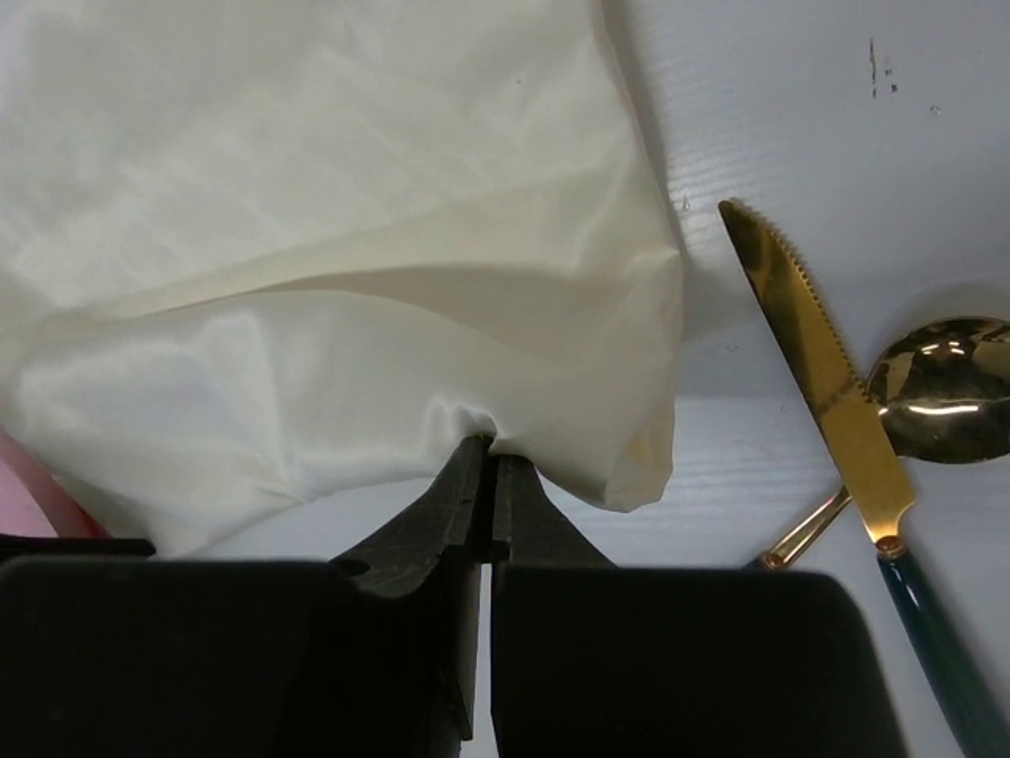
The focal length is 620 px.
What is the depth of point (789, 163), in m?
0.170
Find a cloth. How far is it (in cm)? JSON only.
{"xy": [321, 240], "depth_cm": 25.5}
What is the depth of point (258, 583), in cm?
3.3
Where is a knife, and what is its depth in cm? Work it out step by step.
Location: (846, 417)
Edge pixels: (847, 487), (900, 463)
Size in the image = sqrt((900 - 847)^2 + (487 - 463)^2) = 58 px
Physical size: about 1.6 cm
Distance from the camera = focal length * physical size / size in the image = 620 * 1.6 / 58 = 17.1 cm
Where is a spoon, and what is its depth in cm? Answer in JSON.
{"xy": [938, 382], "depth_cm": 16.1}
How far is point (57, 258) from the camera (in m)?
0.350
